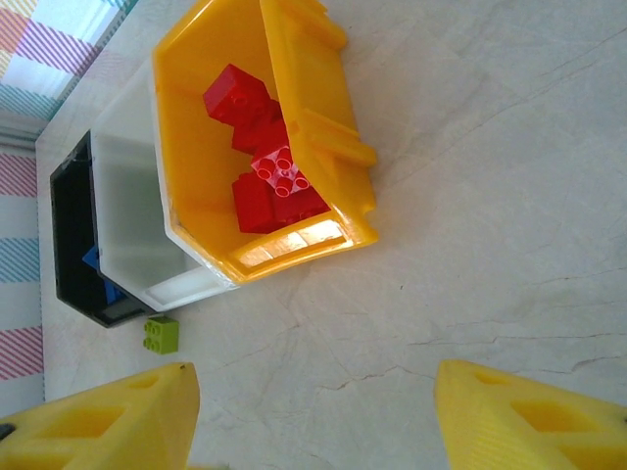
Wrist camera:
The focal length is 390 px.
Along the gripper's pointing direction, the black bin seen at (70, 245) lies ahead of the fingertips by 30.4cm.
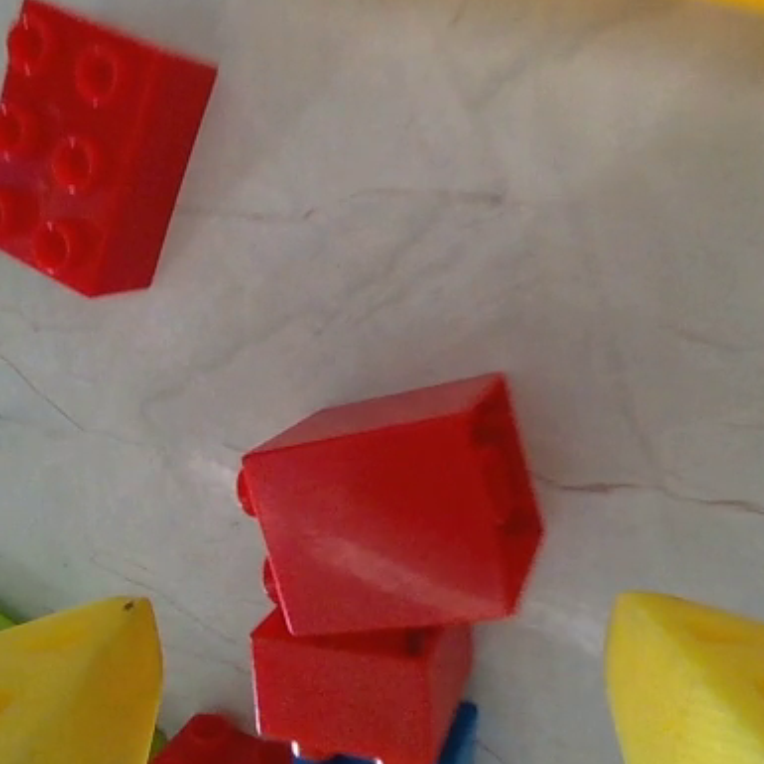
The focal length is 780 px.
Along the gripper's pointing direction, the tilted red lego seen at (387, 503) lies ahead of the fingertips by 2.7cm.
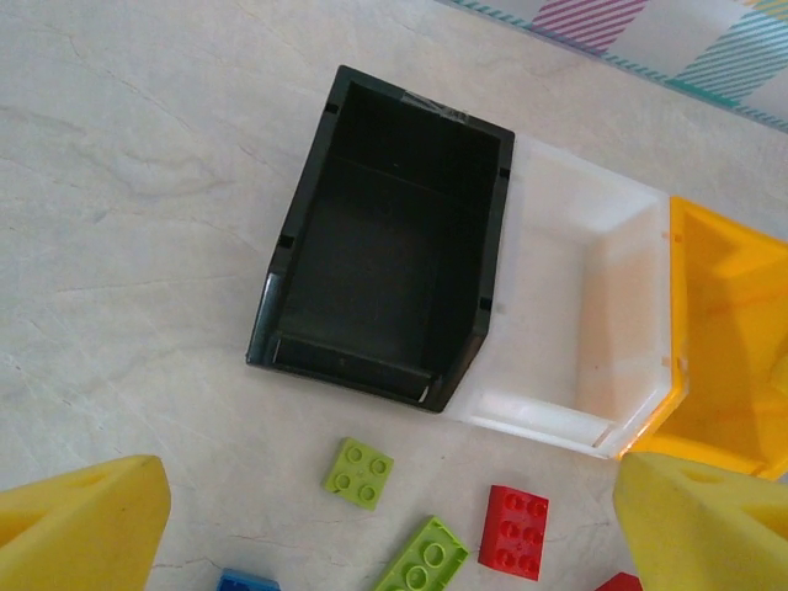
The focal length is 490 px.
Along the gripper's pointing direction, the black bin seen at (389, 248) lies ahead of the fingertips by 25.9cm.
